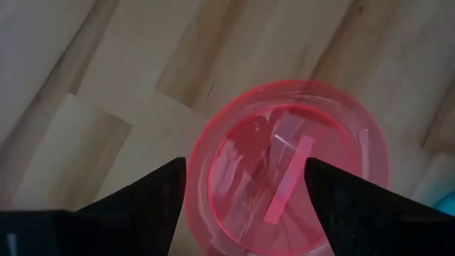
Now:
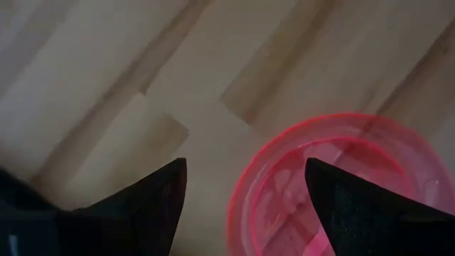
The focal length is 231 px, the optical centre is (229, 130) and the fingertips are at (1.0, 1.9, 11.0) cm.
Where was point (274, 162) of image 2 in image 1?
[221, 138]
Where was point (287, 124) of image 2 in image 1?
[227, 100]
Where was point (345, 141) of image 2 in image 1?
[285, 108]
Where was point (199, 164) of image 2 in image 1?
[146, 154]
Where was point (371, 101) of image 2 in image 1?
[303, 67]
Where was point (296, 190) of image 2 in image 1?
[246, 159]
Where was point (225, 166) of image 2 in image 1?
[173, 151]
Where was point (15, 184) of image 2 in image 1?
out of view
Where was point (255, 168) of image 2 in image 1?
[203, 146]
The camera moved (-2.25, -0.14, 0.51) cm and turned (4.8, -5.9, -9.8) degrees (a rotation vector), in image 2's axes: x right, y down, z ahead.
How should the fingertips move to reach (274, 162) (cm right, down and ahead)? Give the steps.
Match in image 1: (221, 138)
Lens distortion: small
With the camera's turn undone = (221, 138) rotated by (-4.8, 5.9, 9.8) degrees = (242, 158)
Parallax in x = 242 - 274 = -32 px
Pixels from centre = 242 - 229 = 13 px
Depth = (focal length * move right - pixels from centre * move ahead) / parallax = (231 * (-2.25) - 13 * 0.51) / (-32) = (-519.75 - 6.63) / (-32) = -526.38 / (-32) = 16.4 cm
Right of the camera = (x - centre x) * depth / focal length = (274 - 229) * 16.4 / 231 = 3.2 cm
Down from the camera = (y - centre y) * depth / focal length = (162 - 130) * 16.4 / 231 = 2.3 cm
From the fingertips = (right, down, depth) - fingertips = (3.2, 2.3, 16.4) - (1.0, 1.9, 11.0) = (2.2, 0.4, 5.4) cm
Between the fingers? no
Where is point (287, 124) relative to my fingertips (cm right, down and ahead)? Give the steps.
Match in image 1: (227, 100)
Lens distortion: small
With the camera's turn undone = (227, 100) rotated by (-4.8, 5.9, 9.8) degrees = (254, 121)
Parallax in x = 254 - 287 = -33 px
Pixels from centre = 254 - 229 = 25 px
Depth = (focal length * move right - pixels from centre * move ahead) / parallax = (231 * (-2.25) - 25 * 0.51) / (-33) = (-519.75 - 12.75) / (-33) = -532.5 / (-33) = 16.1 cm
Right of the camera = (x - centre x) * depth / focal length = (287 - 229) * 16.1 / 231 = 4.0 cm
Down from the camera = (y - centre y) * depth / focal length = (124 - 130) * 16.1 / 231 = -0.4 cm
From the fingertips = (right, down, depth) - fingertips = (4.0, -0.4, 16.1) - (1.0, 1.9, 11.0) = (3.0, -2.3, 5.1) cm
Between the fingers? no
